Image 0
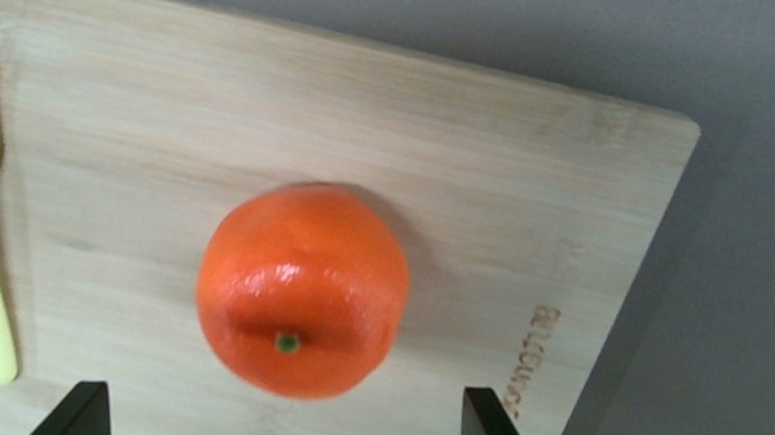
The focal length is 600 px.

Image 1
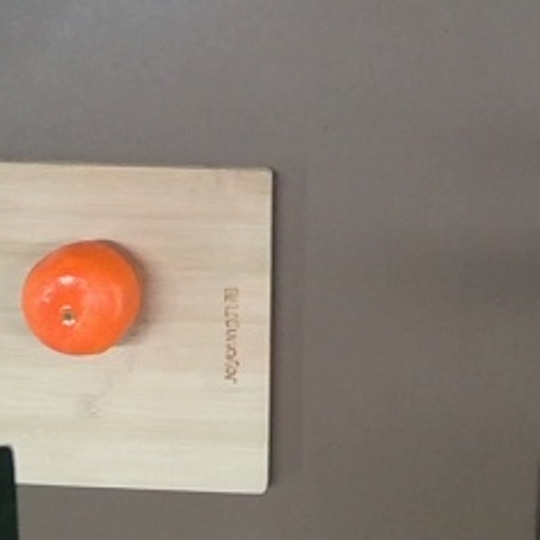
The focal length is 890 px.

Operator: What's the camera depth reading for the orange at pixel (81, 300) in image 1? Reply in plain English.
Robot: It's about 0.569 m away.
